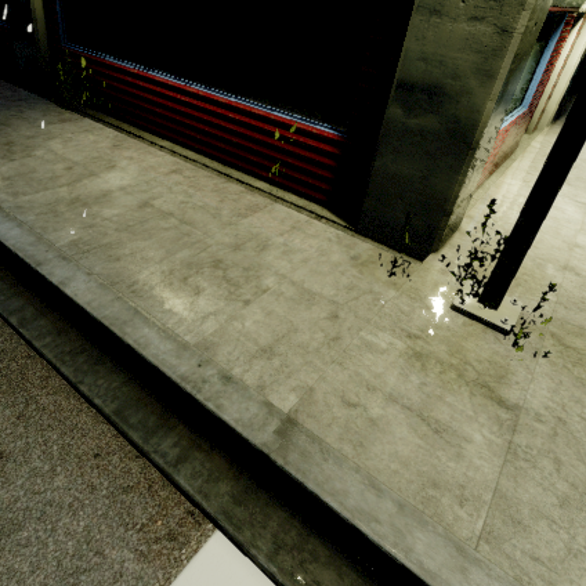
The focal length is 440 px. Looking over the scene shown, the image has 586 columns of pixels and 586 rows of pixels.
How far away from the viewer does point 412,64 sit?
4278 millimetres

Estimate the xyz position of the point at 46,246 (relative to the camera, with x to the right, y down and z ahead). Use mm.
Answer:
(-2400, -463, 4041)

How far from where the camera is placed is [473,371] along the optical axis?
148 inches

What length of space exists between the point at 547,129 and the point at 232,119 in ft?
27.1

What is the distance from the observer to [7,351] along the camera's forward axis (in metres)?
3.39

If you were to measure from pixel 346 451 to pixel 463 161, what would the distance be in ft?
10.1

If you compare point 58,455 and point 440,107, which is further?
point 440,107

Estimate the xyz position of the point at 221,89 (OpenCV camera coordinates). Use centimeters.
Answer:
(-105, -299, 606)

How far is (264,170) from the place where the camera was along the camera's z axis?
20.2ft

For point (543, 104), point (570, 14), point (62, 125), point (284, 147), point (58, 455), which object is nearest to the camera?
point (58, 455)

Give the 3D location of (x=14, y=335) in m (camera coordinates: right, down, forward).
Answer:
(-2.33, 0.34, 3.53)

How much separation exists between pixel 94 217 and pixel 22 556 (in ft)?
10.6

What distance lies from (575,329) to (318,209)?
3017 millimetres

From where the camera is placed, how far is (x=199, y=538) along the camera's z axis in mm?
2678

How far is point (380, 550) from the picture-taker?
2.58 meters

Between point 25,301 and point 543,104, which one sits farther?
point 543,104

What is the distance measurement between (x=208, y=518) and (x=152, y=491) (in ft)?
1.26

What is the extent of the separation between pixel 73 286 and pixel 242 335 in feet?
5.02

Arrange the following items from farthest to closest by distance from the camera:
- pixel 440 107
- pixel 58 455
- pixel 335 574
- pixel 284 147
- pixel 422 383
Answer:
1. pixel 284 147
2. pixel 440 107
3. pixel 422 383
4. pixel 58 455
5. pixel 335 574

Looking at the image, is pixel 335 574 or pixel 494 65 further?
pixel 494 65

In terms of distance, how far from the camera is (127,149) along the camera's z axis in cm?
620

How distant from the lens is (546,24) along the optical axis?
6510 mm

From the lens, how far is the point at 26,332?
11.4 feet
